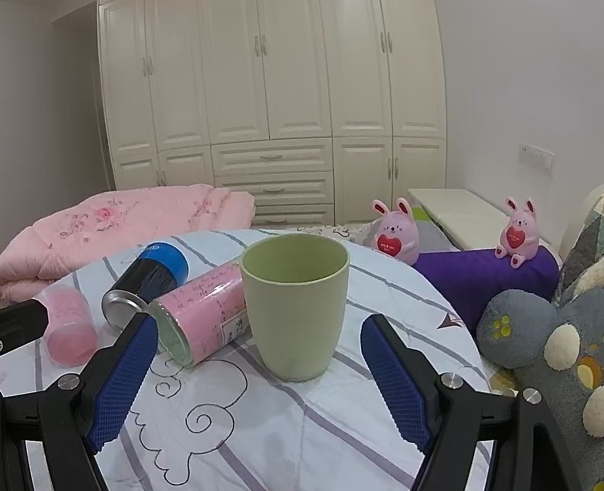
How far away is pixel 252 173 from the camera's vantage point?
78.33 inches

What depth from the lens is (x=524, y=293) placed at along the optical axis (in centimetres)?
58.1

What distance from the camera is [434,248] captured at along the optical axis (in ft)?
3.410

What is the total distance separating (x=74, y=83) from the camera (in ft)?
7.803

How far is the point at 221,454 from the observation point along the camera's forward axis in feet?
0.556

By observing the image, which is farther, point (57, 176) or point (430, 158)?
point (57, 176)

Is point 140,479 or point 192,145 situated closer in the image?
point 140,479

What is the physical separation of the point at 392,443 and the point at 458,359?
0.356ft

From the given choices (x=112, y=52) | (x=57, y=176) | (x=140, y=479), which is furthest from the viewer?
(x=57, y=176)

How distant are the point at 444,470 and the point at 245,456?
0.555 feet

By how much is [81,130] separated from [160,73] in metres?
1.736

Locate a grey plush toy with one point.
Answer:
(585, 366)

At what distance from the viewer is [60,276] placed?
0.799m

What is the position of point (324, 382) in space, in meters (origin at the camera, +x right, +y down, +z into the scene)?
(0.020, 0.108, 0.233)

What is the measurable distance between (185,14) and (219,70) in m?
0.490

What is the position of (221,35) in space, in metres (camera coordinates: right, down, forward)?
(-0.463, -1.325, 1.613)

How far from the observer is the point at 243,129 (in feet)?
6.158

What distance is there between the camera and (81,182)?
273.2 cm

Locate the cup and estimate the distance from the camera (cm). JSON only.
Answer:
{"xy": [296, 310], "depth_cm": 19.6}
